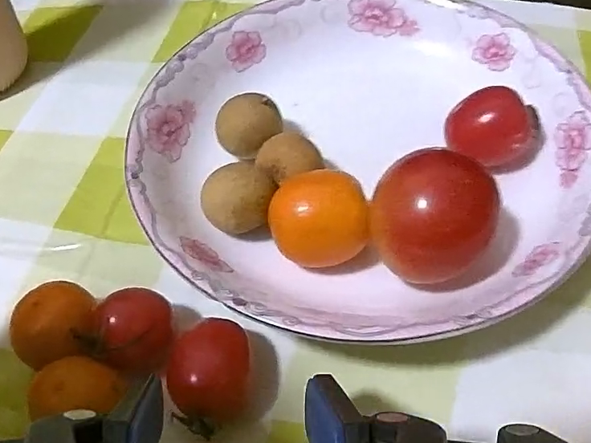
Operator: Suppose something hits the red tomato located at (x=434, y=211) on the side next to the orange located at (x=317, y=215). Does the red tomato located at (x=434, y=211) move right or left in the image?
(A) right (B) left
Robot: A
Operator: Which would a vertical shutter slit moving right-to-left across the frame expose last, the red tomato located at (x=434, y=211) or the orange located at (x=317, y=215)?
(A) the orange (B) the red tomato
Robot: A
